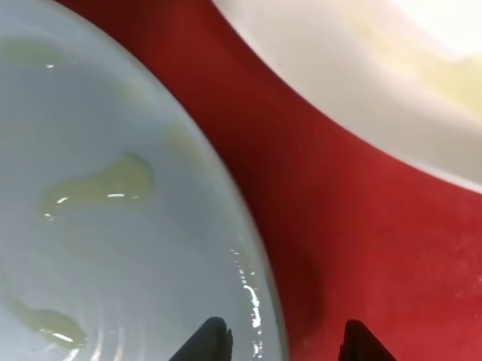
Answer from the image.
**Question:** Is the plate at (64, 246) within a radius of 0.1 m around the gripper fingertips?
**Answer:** yep

